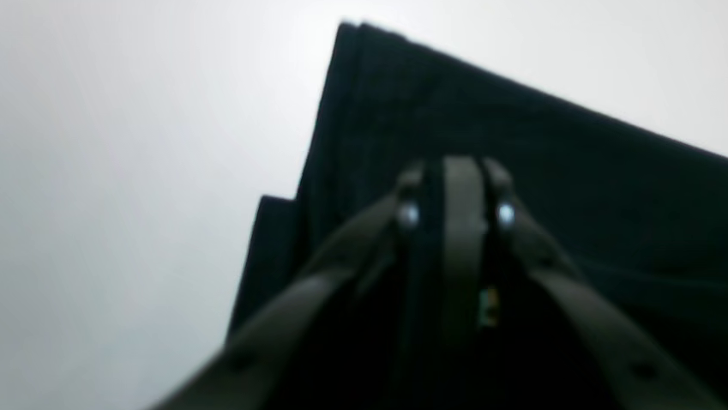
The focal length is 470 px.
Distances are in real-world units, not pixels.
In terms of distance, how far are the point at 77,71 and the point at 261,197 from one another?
0.240ft

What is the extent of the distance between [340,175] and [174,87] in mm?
66

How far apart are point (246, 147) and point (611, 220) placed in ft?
0.46

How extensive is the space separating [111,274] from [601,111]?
190 mm

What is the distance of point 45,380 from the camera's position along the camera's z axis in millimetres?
158

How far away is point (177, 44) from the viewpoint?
0.18 m

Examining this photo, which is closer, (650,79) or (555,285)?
(555,285)

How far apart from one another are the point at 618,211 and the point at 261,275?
5.36 inches

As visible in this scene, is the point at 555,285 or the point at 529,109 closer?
the point at 555,285

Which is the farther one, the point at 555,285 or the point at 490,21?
the point at 490,21

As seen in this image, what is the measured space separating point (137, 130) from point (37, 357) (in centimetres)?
7.7

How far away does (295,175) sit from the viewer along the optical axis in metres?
0.17

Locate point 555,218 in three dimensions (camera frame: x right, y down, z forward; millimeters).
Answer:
(73, 5, 169)

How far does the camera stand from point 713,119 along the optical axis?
0.19 meters

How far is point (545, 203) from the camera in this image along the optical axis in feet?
0.56

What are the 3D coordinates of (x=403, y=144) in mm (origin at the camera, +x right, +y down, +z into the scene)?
(15, -22, 168)

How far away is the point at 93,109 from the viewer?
0.17 m

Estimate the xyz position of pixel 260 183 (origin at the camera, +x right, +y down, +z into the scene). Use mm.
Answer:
(-35, -8, 172)

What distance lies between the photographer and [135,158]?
0.17 m

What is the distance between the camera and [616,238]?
16.9 cm

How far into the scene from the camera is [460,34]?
0.19 m
